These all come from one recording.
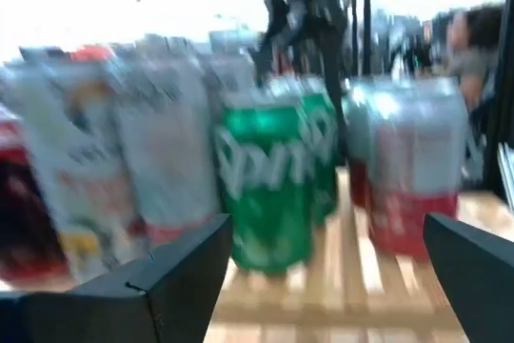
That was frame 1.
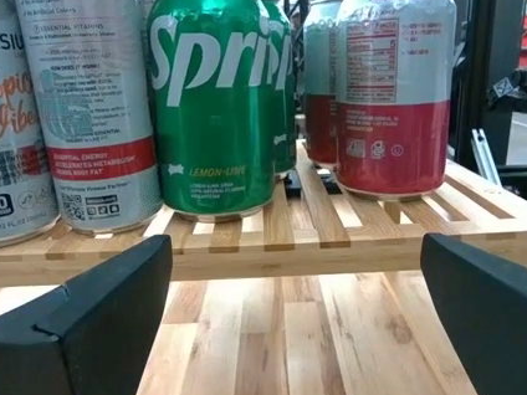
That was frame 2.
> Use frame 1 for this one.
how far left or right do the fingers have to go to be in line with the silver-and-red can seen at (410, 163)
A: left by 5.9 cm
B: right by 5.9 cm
B
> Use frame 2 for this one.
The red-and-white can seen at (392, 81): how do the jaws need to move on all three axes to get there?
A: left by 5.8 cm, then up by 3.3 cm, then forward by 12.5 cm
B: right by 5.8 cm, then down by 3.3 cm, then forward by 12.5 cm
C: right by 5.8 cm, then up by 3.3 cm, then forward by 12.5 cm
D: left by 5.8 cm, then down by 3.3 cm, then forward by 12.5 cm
C
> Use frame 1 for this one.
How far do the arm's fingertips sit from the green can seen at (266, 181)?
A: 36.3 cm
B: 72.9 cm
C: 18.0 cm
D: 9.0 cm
D
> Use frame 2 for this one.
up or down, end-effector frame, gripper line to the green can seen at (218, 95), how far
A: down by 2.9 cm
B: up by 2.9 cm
B
